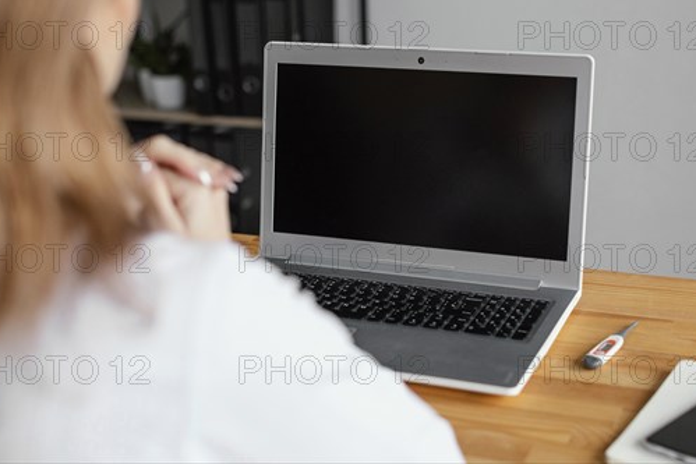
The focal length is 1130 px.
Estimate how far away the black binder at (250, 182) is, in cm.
303.9
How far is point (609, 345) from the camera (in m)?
1.287
